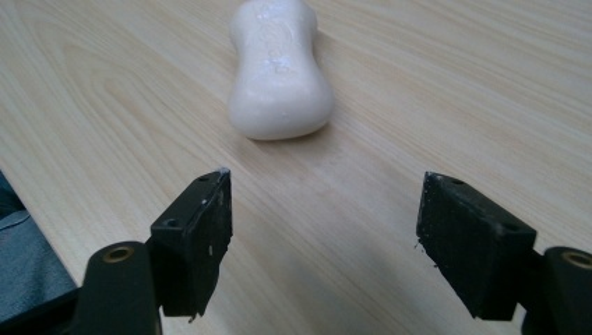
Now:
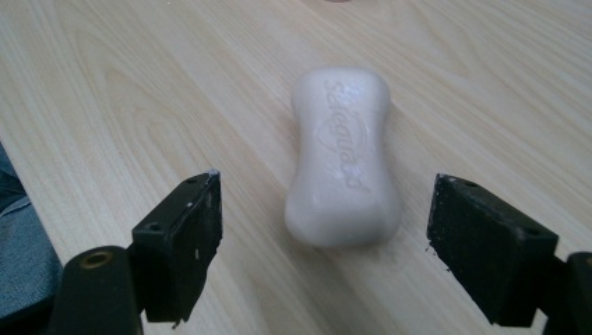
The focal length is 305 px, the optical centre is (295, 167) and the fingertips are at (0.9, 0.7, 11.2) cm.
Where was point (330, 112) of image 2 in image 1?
[258, 26]
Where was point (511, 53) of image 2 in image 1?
out of view
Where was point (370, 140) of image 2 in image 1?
[295, 39]
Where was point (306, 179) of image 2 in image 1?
[240, 78]
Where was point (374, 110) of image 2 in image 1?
[298, 20]
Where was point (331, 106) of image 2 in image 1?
[259, 22]
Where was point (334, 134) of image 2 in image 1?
[262, 39]
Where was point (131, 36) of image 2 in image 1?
[86, 19]
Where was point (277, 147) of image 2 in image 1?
[224, 80]
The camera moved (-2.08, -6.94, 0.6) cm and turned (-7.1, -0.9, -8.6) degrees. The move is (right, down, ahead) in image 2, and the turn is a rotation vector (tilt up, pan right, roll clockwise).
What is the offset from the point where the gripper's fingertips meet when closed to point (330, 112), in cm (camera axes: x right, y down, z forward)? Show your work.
In image 1: (258, 26)
Lens distortion: small
Without the rotation = (258, 26) rotated by (7.1, 0.9, 8.6) degrees = (286, -27)
Disparity in y = -27 - 112 = -139 px
Pixels from centre = -27 - 167 = -194 px
Depth = (focal length * move down - pixels from centre * move ahead) / disparity = (305 * (-6.94) - (-194) * 0.6) / (-139) = (-2116.7 - (-116.4)) / (-139) = -2000.3 / (-139) = 14.4 cm
Right of the camera = (x - centre x) * depth / focal length = (330 - 295) * 14.4 / 305 = 1.7 cm
Down from the camera = (y - centre y) * depth / focal length = (112 - 167) * 14.4 / 305 = -2.6 cm
From the fingertips = (right, down, depth) - fingertips = (1.7, -2.6, 14.4) - (0.9, 0.7, 11.2) = (0.8, -3.3, 3.2) cm
Between the fingers? no
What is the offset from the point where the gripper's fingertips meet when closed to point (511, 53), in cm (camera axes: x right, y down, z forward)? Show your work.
In image 1: out of view, so can't triangulate
Estimated depth ≈ 19.4 cm
Right of the camera ≈ 13.9 cm
Down from the camera ≈ -7.3 cm
From the fingertips = (right, down, depth) - fingertips = (13.9, -7.3, 19.4) - (0.9, 0.7, 11.2) = (13.0, -8.0, 8.2) cm
Between the fingers? no
